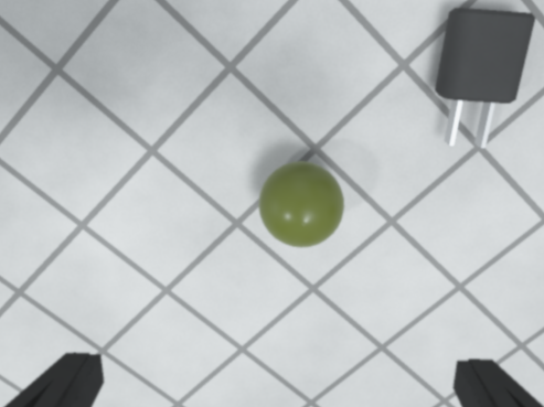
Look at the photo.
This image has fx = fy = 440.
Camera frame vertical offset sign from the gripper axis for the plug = up
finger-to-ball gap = 7.6 cm
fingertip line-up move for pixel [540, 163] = 11.2 cm right and 0.8 cm up
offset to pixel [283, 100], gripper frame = 0.1 cm right, 3.6 cm up and 10.7 cm forward
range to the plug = 16.1 cm
